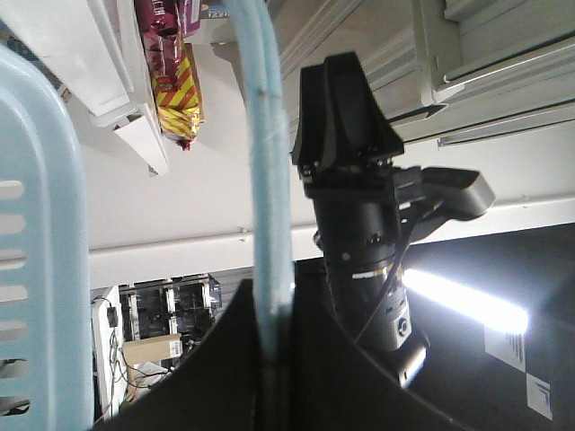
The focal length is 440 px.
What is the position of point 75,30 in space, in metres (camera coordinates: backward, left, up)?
(-0.204, 0.092, 0.074)

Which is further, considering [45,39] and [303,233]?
[303,233]

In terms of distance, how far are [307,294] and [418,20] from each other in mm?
412

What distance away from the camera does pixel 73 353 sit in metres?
0.229

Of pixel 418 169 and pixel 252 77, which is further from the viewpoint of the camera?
pixel 418 169

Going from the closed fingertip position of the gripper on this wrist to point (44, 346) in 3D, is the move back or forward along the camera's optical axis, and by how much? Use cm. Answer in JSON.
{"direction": "forward", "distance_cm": 10.2}

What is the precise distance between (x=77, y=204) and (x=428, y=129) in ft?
3.173

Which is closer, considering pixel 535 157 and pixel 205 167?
pixel 205 167

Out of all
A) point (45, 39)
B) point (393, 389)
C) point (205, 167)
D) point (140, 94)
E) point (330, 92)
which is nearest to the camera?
point (393, 389)

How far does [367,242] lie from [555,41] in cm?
19.4

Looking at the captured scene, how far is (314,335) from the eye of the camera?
0.085 meters

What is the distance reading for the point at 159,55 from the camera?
541 mm

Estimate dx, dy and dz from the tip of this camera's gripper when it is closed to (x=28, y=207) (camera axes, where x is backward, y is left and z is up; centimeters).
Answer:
(-10.1, 12.4, 2.2)

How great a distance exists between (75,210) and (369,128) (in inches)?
8.02

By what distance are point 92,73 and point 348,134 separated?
0.173 meters

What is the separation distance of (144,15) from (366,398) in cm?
49.0

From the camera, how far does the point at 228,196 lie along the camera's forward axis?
1.424 metres

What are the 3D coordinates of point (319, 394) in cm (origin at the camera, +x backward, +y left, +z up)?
(-6.7, -0.6, -3.0)

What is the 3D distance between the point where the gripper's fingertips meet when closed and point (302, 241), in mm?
1344

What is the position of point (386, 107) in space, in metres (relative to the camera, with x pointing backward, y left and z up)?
(-0.574, -0.140, 0.110)

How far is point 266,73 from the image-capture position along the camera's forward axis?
0.301 ft

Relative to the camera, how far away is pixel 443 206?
0.367m

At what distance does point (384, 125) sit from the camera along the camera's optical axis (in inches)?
12.91

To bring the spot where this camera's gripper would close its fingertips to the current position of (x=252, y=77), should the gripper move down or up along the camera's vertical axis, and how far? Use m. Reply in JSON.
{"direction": "up", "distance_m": 0.054}

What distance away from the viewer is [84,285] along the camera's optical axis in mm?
235

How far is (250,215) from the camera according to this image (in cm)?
151.7

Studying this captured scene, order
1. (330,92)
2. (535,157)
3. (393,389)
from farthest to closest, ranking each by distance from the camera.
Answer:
(535,157)
(330,92)
(393,389)
